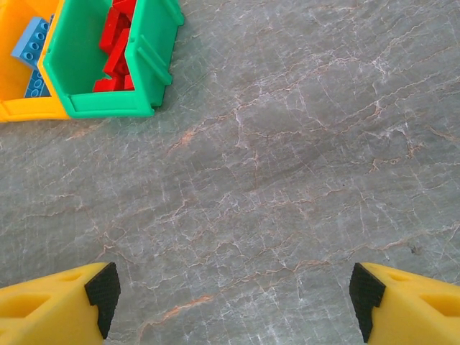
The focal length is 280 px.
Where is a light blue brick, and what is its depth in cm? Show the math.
Location: (27, 49)
Edges: (24, 62), (45, 21)
Size in the image = sqrt((45 - 24)^2 + (62 - 21)^2) = 46 px
True size ≈ 6.4 cm
Distance from the camera = focal length * true size / size in the image = 280 * 6.4 / 46 = 39.0 cm
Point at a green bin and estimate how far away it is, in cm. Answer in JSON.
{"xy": [74, 61], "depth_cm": 33.8}
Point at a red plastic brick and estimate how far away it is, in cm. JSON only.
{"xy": [117, 21], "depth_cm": 36.3}
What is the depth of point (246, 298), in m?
0.249
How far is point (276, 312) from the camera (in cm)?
23.8
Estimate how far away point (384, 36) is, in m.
0.277
